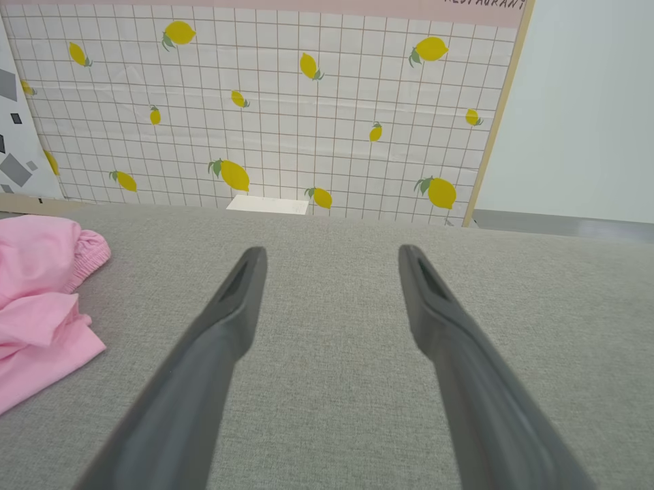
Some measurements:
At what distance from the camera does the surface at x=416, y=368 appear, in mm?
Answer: ~245mm
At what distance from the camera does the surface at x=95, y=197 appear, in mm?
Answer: ~1002mm
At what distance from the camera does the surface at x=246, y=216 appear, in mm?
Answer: ~436mm
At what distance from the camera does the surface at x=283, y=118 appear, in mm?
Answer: ~838mm
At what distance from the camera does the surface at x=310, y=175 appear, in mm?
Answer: ~921mm
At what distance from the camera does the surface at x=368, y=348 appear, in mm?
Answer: ~256mm
